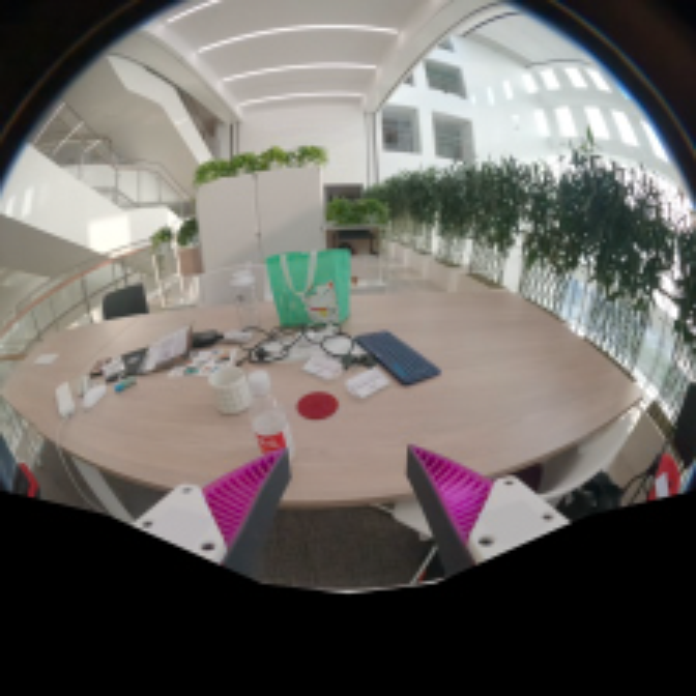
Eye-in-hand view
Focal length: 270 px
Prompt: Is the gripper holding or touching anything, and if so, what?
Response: The gripper is open and does not appear to be holding anything.

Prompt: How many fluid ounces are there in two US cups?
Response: There are 16 US fluid ounces in two US cups.

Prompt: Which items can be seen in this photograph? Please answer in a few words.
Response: Table, bag, keyboard, bottle, cup, red disc, cables, plants.

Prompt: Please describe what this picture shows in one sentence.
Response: A two-fingered gripper faces a cluttered wooden table in a bright, modern interior with white walls and rows of green plants.

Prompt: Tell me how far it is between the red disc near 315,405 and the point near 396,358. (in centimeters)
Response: The straight-line distance between the red disc near 315,405 and the point near 396,358 is 25 centimeters.

